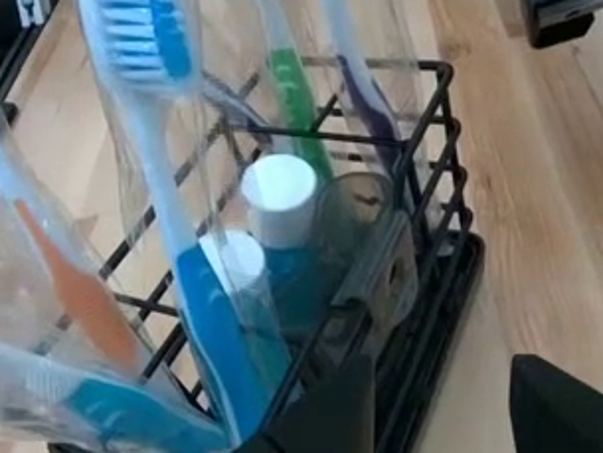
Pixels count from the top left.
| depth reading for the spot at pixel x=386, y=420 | 8 inches |
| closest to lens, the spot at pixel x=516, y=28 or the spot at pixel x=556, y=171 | the spot at pixel x=556, y=171 |
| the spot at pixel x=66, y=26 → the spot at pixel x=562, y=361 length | 20 inches |
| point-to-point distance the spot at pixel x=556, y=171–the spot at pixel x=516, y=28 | 5 inches |
